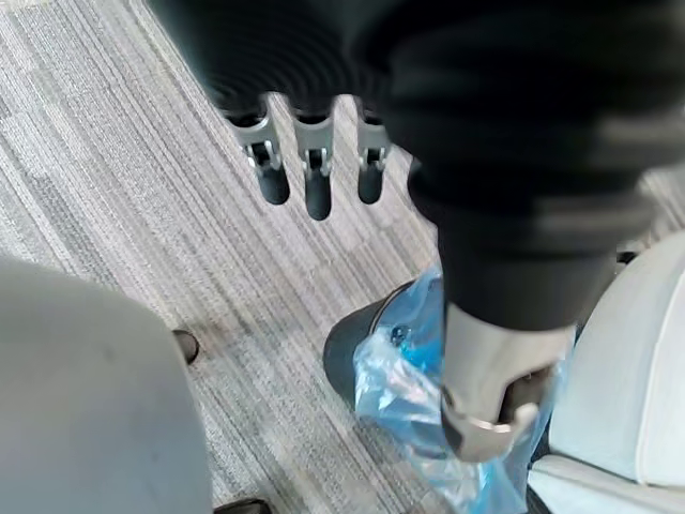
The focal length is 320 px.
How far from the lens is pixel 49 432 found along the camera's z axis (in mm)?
105

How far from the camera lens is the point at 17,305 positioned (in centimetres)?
11.5

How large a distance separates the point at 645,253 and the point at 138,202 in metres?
0.979

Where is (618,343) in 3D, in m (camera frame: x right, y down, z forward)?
(0.429, 0.123, 0.518)

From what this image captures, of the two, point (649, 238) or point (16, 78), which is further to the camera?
point (649, 238)

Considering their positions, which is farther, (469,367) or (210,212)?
(210,212)

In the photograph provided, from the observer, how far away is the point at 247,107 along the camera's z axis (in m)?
0.105

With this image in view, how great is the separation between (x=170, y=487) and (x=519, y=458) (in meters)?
0.341

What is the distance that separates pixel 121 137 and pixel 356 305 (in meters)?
0.489

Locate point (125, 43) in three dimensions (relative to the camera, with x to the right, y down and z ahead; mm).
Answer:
(-401, -396, 568)

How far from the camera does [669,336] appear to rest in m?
0.453

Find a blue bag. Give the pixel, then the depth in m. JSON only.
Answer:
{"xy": [398, 376], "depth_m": 0.284}

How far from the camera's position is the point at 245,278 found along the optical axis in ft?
1.801

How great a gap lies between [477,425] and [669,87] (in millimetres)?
68

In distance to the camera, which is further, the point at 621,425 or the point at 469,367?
the point at 621,425

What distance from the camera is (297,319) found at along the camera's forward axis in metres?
0.566

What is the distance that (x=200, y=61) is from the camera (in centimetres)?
7.2

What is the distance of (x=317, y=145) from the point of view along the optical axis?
5.73 inches
